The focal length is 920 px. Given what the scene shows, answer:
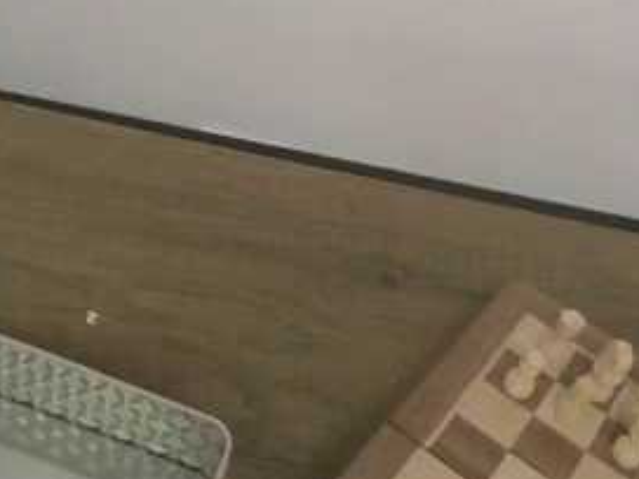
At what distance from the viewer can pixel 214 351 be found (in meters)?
0.50

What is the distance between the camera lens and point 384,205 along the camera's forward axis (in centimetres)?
61.3

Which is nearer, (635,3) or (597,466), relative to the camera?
(597,466)

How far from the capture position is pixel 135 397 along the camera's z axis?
41.8cm

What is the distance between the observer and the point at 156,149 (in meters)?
0.61

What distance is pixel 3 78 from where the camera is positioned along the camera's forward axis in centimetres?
63.3

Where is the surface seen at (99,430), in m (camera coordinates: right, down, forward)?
(-0.103, 0.089, 0.442)

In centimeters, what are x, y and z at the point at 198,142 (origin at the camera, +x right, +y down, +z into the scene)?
(-8.2, -6.7, 62.0)

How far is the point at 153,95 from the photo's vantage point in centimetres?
63.6

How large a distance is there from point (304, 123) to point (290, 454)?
0.852 ft

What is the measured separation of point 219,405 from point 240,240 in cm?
11.9

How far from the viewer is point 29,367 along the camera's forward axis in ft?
1.40

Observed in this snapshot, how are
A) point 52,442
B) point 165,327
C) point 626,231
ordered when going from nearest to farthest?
point 52,442 → point 165,327 → point 626,231

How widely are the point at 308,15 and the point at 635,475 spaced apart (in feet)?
1.08

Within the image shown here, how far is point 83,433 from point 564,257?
33.2 centimetres

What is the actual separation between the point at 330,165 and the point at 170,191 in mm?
127

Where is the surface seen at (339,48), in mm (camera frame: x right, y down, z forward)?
(13, -127, 602)

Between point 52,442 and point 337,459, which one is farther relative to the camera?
point 337,459

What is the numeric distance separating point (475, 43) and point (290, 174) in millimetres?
150

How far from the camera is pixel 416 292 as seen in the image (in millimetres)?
564

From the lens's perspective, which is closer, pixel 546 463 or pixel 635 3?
pixel 546 463

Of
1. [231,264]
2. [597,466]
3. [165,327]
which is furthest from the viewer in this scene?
[231,264]

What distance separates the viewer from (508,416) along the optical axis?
47.8 centimetres
